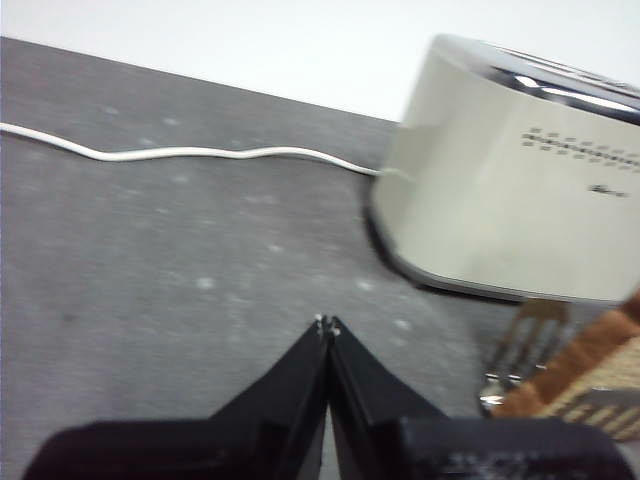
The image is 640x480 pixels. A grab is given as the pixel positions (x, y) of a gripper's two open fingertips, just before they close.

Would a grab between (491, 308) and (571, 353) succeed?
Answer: No

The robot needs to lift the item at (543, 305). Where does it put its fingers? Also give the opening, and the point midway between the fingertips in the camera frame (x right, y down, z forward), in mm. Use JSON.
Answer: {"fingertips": [[494, 326], [564, 334]], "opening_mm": 58, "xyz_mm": [142, 63, 319]}

